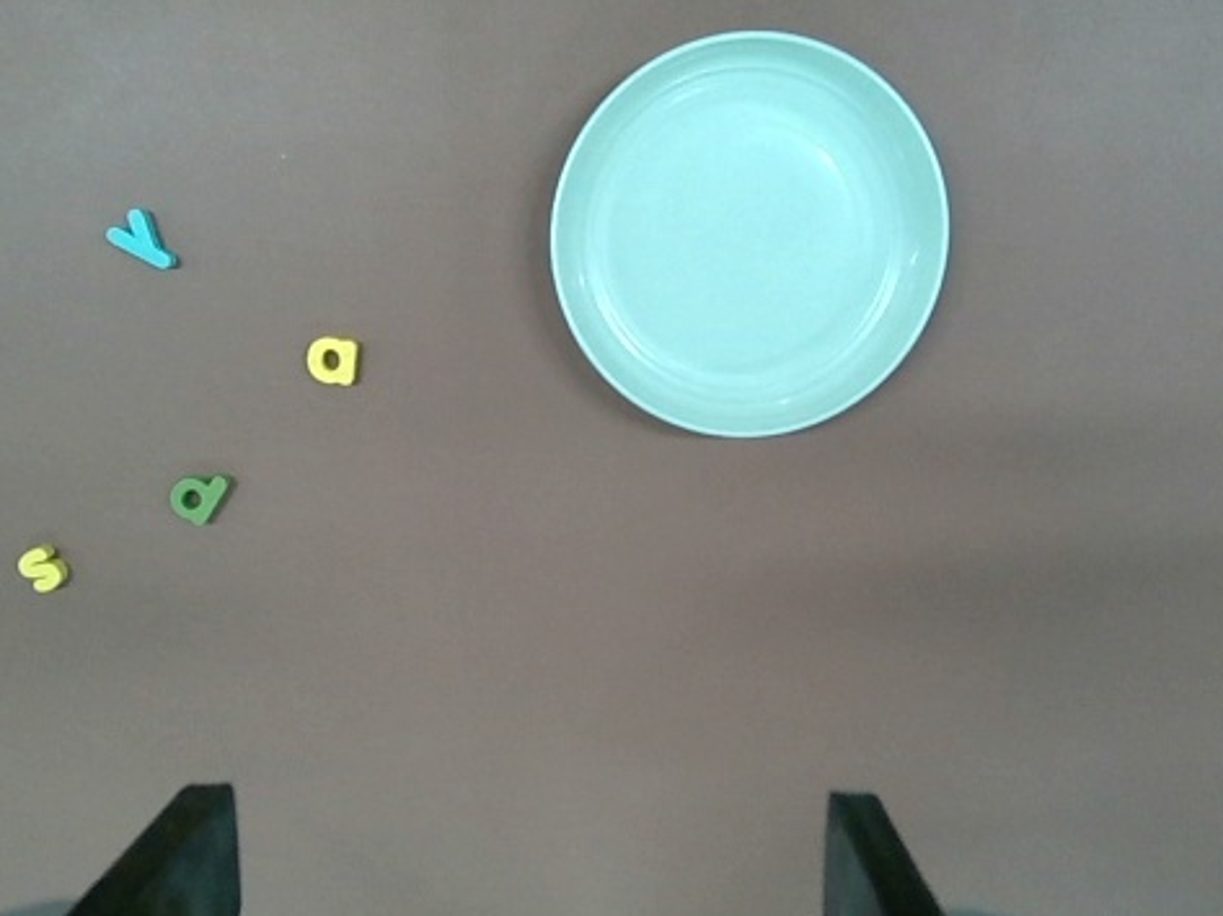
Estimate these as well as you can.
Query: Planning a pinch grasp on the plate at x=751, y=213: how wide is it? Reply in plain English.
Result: I'd estimate 197mm.
